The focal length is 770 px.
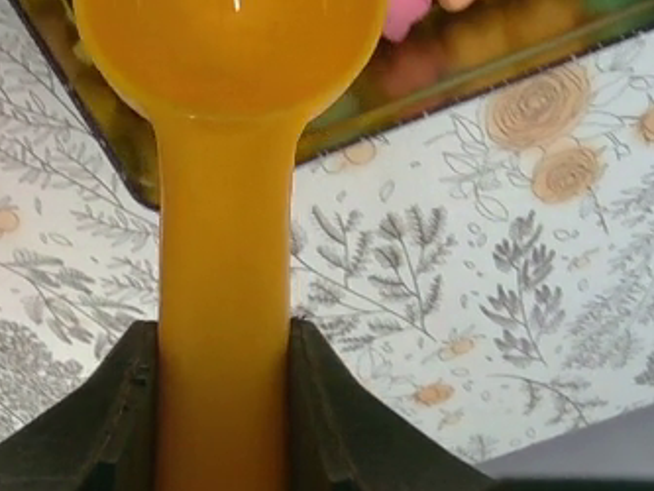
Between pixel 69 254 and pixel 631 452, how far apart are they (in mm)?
367

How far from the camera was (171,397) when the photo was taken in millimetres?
116

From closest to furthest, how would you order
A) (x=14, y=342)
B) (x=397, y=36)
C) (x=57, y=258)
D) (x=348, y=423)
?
(x=348, y=423) → (x=397, y=36) → (x=57, y=258) → (x=14, y=342)

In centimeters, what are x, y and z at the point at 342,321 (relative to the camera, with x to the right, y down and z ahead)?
(0.6, 3.4, 34.9)

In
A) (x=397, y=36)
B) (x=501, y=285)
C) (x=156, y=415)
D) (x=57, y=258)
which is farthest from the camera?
(x=501, y=285)

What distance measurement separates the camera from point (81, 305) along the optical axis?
305 millimetres

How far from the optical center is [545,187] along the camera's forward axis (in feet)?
1.04

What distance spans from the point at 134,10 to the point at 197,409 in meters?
0.06

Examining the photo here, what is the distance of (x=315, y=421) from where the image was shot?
94 mm

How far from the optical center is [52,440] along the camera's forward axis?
3.30 inches

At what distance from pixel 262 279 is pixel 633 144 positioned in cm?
23.6

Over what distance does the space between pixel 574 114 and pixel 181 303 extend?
0.715 ft

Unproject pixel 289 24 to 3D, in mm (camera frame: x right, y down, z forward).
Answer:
(-6, -33, 116)

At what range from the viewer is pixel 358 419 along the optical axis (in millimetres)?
95

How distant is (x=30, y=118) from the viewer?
0.24 meters

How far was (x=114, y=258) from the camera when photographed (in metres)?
0.29

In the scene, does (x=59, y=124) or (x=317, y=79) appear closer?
(x=317, y=79)

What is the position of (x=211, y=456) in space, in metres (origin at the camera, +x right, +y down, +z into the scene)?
(-0.018, 0.032, 0.116)

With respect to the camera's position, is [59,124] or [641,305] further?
[641,305]

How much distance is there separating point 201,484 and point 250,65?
0.208 feet

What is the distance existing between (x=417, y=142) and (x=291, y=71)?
0.17m

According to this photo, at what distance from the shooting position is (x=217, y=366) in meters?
0.12

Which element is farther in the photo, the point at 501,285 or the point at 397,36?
the point at 501,285
